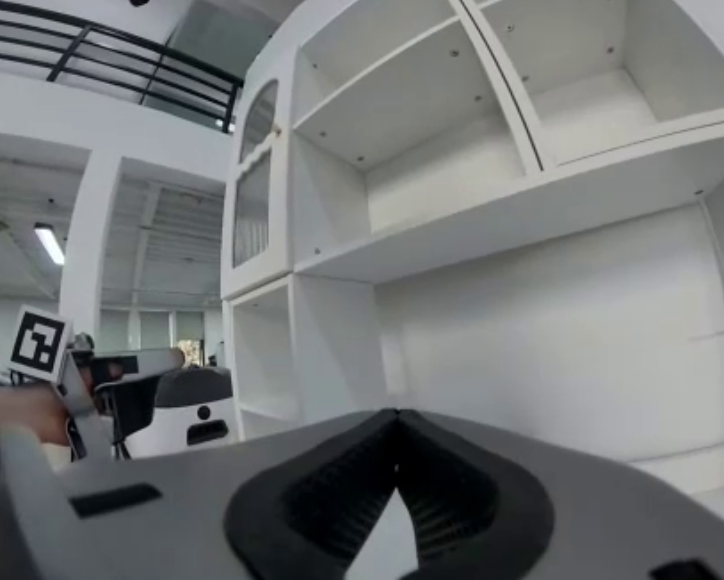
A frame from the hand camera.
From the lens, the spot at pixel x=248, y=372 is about 62.6 cm away.
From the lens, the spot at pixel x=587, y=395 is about 38.0 cm away.
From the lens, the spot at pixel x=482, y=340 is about 54.3 cm away.
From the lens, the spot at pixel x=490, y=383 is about 52.2 cm away.
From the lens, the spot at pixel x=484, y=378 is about 53.1 cm away.
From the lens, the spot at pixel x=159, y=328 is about 451.2 cm away.
